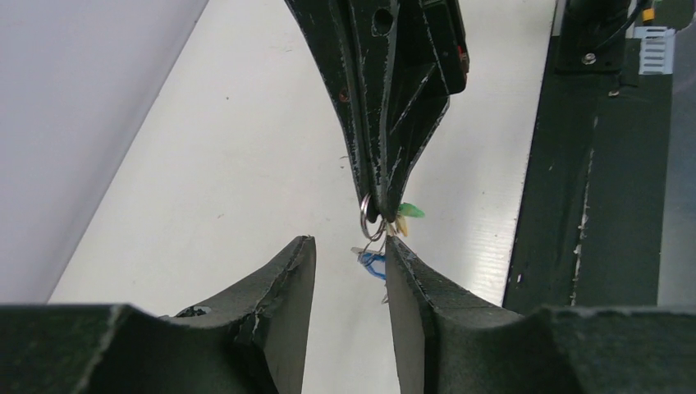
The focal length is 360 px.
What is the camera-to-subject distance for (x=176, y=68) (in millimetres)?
724

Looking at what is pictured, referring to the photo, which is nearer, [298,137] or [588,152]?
[588,152]

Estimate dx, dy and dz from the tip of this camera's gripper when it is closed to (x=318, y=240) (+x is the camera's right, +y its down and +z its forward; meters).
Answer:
(-0.044, 0.034, 0.321)

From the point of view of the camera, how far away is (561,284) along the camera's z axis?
358mm

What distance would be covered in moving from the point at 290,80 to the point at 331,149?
0.17 meters

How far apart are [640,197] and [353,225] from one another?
12.34 inches

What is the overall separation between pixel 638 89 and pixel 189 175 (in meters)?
0.64

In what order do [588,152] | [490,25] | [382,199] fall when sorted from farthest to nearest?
1. [490,25]
2. [588,152]
3. [382,199]

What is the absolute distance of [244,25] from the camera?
2.304 feet

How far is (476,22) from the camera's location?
51.4 centimetres

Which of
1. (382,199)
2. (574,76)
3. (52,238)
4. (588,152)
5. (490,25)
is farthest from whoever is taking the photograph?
(52,238)

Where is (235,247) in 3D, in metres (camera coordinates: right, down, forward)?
(-0.169, 0.068, 0.511)

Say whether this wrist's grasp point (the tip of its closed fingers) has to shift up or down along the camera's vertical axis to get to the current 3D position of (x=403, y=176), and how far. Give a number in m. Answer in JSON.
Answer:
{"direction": "up", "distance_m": 0.029}

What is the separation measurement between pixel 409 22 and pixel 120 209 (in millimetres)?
647

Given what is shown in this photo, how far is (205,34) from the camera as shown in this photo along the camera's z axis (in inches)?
29.02

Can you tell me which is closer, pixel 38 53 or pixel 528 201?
pixel 528 201

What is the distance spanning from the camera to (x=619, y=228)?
35.8 cm

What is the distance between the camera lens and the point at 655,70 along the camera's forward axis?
1.326 ft

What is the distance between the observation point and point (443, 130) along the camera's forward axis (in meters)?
0.47

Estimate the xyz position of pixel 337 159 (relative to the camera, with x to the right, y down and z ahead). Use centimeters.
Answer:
(-2.2, -5.7, 50.6)

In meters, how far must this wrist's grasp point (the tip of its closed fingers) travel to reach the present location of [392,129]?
0.06

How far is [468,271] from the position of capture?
1.285ft

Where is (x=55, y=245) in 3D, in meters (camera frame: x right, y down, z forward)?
(-0.515, 0.079, 0.608)

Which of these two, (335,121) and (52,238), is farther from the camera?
(52,238)

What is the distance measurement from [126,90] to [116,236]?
276 millimetres

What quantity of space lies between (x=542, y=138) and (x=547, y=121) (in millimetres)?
24

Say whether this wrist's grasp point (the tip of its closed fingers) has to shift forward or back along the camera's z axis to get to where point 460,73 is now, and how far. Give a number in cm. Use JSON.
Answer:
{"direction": "forward", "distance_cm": 2.7}
